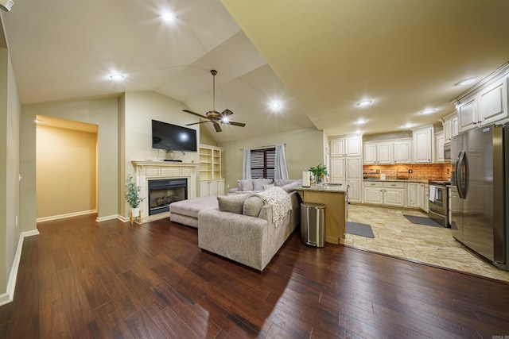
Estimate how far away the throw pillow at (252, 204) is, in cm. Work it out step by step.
Opposite edges: (243, 204), (264, 204)
Real span ≈ 29.1 cm
Apparent span = 264 - 243 = 21 px
Focal length ≈ 160 px
Depth = focal length · real span / apparent span = 160 · 29.1 / 21 = 221.7 cm
